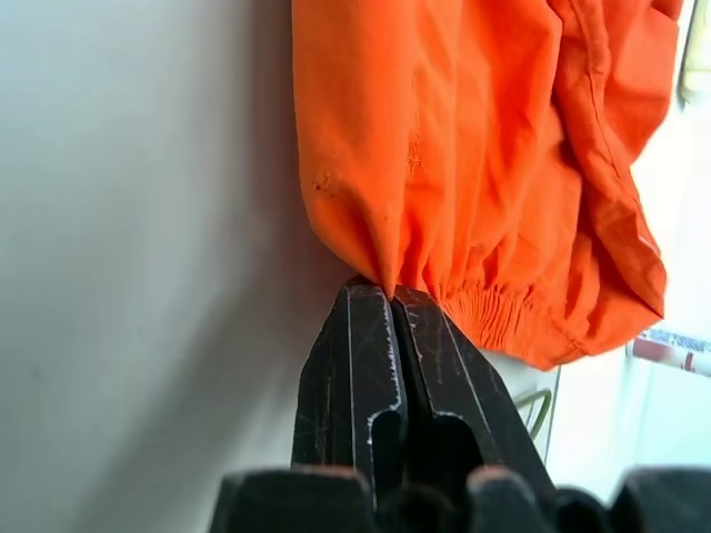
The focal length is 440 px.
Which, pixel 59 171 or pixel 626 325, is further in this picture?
pixel 626 325

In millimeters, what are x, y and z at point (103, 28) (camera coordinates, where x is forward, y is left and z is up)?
(72, 42, 40)

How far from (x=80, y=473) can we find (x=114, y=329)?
28 mm

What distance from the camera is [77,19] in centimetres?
6.9

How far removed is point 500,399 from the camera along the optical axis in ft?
0.202

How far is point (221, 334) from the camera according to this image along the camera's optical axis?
0.097 m

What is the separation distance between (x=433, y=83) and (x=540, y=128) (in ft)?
0.197

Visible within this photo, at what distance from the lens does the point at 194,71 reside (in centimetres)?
8.4

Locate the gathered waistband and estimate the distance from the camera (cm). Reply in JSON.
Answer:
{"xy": [521, 322], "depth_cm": 16.8}

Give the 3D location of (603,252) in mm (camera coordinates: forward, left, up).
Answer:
(210, -121, 6)

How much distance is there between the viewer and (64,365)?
7.6 cm

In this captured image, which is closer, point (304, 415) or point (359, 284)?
point (304, 415)

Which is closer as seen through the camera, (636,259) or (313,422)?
(313,422)

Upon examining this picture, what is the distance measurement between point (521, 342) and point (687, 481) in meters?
0.130

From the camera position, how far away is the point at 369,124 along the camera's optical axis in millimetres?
80

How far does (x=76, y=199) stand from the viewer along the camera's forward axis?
0.241 ft

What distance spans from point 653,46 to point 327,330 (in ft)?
0.714

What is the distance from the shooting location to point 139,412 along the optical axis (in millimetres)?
86
